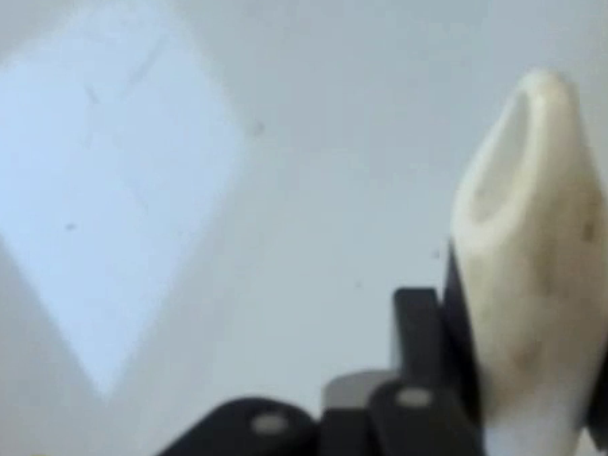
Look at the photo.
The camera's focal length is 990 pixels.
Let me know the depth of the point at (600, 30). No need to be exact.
Depth: 18 cm.
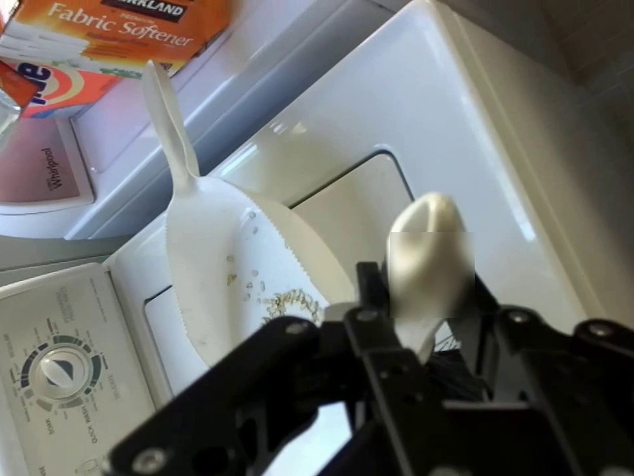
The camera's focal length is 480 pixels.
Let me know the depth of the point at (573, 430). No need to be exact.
Depth: 8 cm.
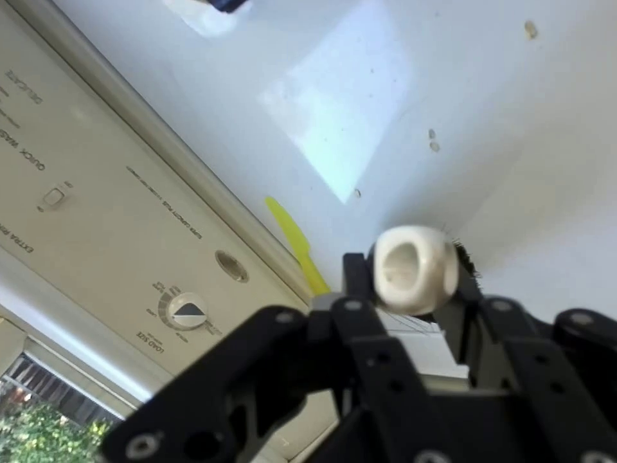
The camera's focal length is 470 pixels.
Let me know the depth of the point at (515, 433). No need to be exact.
Depth: 9 cm.
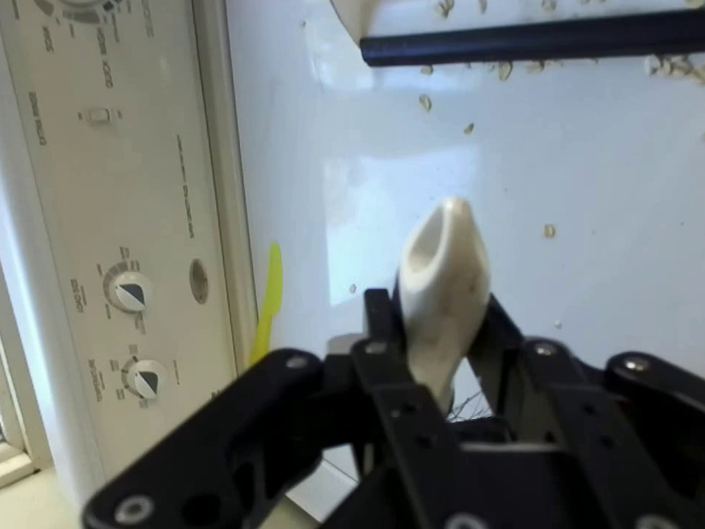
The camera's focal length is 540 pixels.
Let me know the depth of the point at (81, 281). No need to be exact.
Depth: 49 cm.
